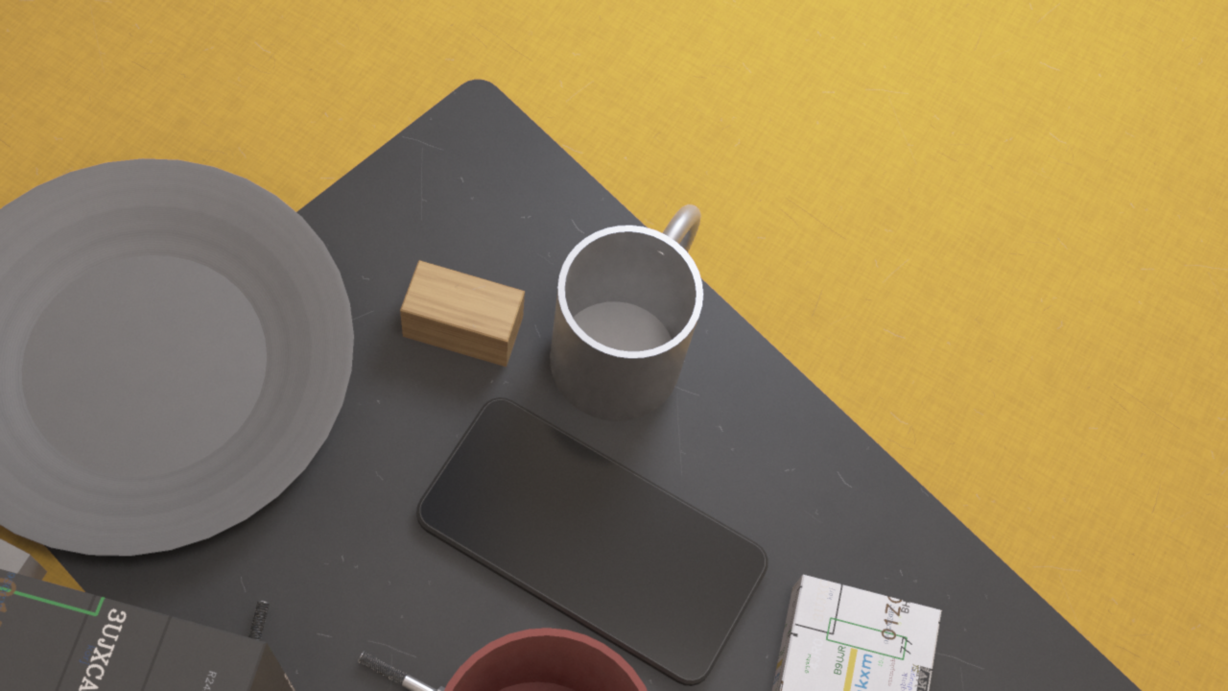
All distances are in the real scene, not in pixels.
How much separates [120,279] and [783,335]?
33.8 centimetres

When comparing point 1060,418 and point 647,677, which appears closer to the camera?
point 647,677

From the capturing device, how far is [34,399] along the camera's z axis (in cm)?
74.8

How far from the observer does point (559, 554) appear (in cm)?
73.5

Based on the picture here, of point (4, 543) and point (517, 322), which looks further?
point (517, 322)

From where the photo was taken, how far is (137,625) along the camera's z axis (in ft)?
1.762

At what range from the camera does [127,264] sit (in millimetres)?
779

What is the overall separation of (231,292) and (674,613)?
0.899 feet

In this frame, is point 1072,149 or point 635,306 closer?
point 635,306

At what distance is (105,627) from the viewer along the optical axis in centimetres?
53.6

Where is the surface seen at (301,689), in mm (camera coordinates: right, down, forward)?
(-144, 158, 709)

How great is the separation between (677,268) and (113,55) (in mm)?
337

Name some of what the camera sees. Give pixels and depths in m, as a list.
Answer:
- mug (626, 312): 0.792 m
- phone (594, 540): 0.739 m

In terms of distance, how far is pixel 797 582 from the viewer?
73.3cm

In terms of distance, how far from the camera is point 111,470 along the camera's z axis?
737mm

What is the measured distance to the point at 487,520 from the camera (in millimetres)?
739

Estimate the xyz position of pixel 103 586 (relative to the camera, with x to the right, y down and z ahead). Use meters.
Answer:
(-0.238, 0.113, 0.720)

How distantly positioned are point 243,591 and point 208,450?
0.234ft
